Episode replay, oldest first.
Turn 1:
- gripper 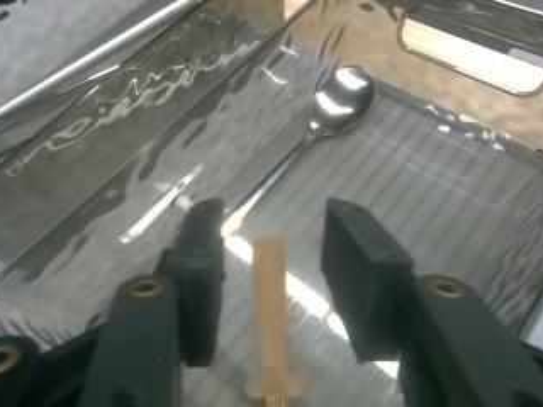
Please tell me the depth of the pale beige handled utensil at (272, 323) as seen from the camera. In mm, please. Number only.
189
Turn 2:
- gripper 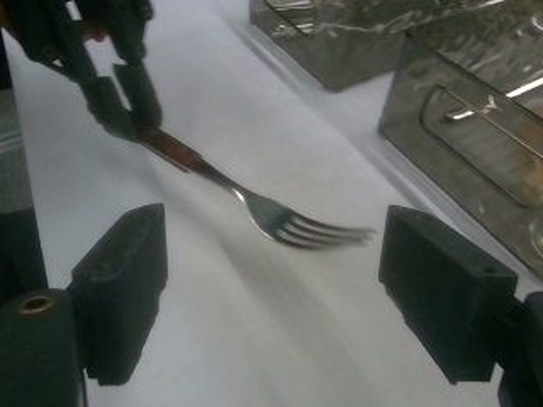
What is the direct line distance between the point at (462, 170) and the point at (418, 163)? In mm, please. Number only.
34
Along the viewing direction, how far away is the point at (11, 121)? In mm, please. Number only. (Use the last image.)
1182
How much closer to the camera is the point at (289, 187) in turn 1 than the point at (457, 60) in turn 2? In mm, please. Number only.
46
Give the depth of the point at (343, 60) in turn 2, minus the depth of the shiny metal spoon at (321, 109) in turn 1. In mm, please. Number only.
51
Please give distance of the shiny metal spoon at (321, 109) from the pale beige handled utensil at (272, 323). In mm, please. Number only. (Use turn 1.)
135
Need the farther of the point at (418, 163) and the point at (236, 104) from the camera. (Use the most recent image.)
point at (236, 104)
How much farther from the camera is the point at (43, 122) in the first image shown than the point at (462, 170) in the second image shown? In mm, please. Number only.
42
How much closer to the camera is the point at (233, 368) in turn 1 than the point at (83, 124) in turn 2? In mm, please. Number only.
96
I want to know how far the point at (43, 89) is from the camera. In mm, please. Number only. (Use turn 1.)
286
